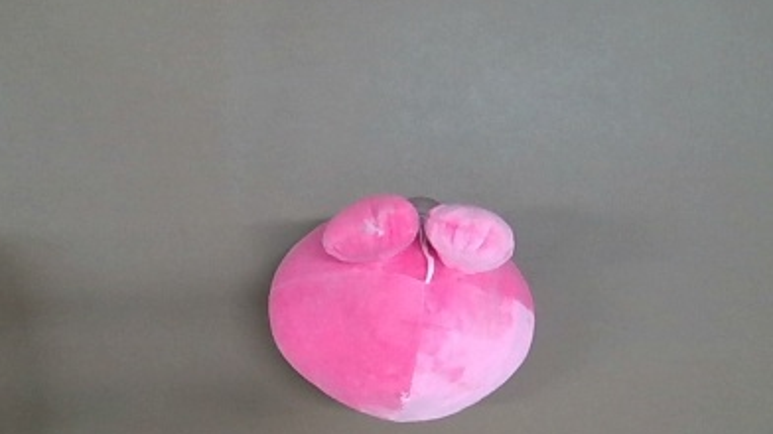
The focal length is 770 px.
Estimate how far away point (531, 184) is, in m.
0.610
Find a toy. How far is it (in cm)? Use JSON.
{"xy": [401, 308], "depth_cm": 47.8}
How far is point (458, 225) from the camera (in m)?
0.450
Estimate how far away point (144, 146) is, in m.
0.611
